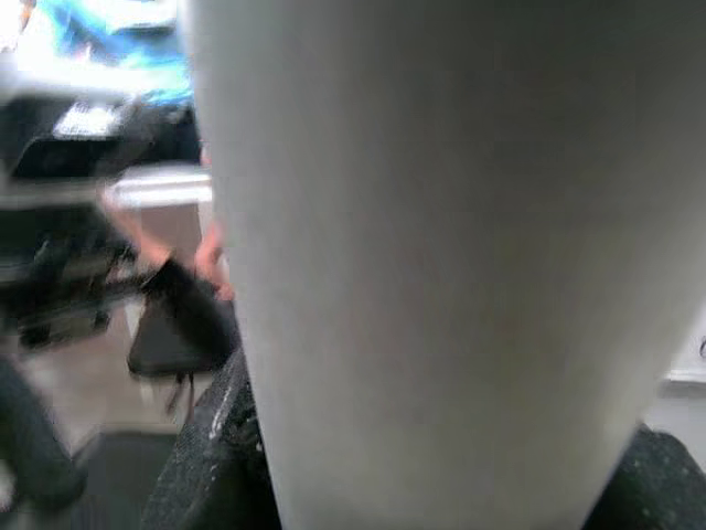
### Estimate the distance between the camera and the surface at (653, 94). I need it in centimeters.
3.7 cm

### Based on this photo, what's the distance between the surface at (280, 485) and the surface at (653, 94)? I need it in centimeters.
6.2 cm

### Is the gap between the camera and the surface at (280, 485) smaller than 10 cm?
Yes

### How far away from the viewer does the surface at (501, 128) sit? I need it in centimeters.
3.8 cm

